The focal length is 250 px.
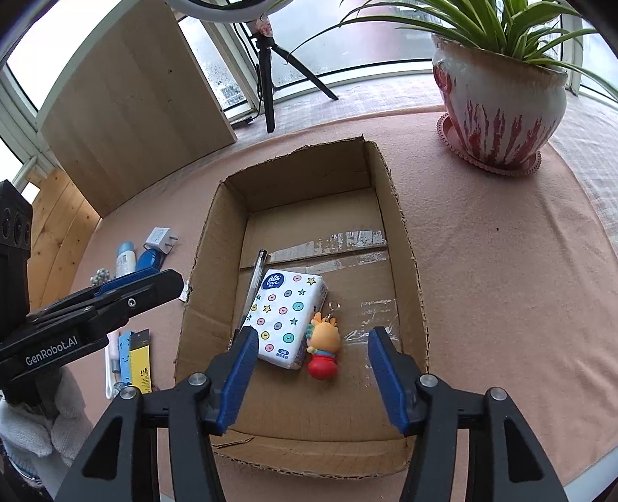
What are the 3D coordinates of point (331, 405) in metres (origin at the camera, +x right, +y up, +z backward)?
(0.017, -0.116, -0.160)

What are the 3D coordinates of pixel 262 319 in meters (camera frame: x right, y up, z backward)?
(-0.037, -0.053, -0.185)

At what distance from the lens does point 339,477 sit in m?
0.087

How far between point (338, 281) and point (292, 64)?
15.52 inches

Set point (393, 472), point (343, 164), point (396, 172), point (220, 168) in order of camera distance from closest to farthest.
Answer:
point (393, 472)
point (343, 164)
point (396, 172)
point (220, 168)

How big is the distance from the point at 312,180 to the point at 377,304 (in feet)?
0.476

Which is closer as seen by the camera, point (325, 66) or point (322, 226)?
point (322, 226)

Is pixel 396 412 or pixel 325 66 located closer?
pixel 396 412

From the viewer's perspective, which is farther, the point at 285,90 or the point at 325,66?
the point at 285,90

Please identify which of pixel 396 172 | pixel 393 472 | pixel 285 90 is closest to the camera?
pixel 393 472

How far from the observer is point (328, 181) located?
25.9cm

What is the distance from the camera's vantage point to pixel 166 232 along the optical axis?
0.325 meters

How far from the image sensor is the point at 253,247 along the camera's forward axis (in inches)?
10.50

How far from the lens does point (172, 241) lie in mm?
338

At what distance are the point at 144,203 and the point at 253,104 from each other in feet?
1.102

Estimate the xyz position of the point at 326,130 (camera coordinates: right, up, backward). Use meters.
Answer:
(0.026, 0.191, -0.357)

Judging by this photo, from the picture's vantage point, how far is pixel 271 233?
270 mm

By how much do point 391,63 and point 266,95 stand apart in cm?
30.5

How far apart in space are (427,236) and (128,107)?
1.964ft

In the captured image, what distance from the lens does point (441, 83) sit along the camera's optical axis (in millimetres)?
183

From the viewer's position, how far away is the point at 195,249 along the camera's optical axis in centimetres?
31.3

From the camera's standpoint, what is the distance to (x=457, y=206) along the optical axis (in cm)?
21.7

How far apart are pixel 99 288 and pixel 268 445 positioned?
6.88 inches
